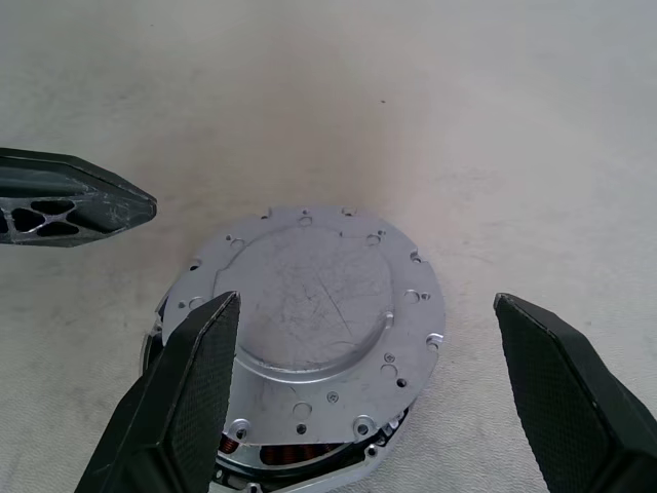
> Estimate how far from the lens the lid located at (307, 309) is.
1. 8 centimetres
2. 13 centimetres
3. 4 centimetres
2
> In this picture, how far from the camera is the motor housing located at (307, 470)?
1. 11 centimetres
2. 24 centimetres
1
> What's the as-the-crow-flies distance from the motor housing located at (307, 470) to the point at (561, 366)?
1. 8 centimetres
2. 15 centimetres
1
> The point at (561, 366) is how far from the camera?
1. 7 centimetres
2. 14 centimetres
1
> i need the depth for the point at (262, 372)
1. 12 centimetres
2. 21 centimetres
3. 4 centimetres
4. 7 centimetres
1
